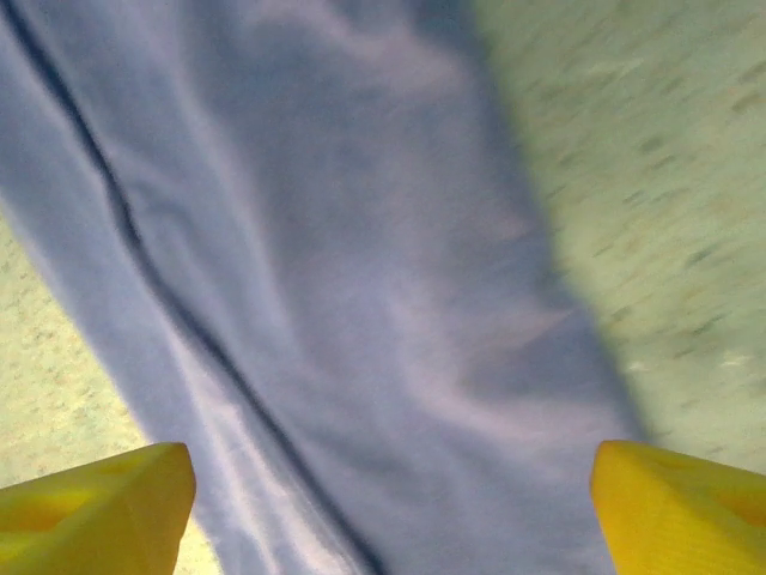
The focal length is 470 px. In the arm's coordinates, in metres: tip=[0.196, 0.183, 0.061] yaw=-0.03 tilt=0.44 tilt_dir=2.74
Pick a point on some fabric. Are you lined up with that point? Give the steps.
Fabric: pixel (269, 198)
Going straight down, the gripper lands at: (462, 360)
Error right in the picture ≈ -0.063 m
Error up in the picture ≈ 0.045 m
Picture right, in the arm's axes = (cos(yaw), sin(yaw)) = (cos(-0.03), sin(-0.03)) = (1.000, -0.030)
Picture up, in the arm's axes = (-sin(yaw), cos(yaw)) = (0.030, 1.000)
Move = error right × picture right + error up × picture up = -0.063 × (1.000, -0.030) + 0.045 × (0.030, 1.000) = (-0.062, 0.047) m
New position = tip + move = (0.196, 0.183) + (-0.062, 0.047) = (0.134, 0.230) m
Distance to move = √((-0.062)² + 0.047²) = 0.078 m
Lined up (within 0.02 m)? 0.078 ≥ 0.02, so no
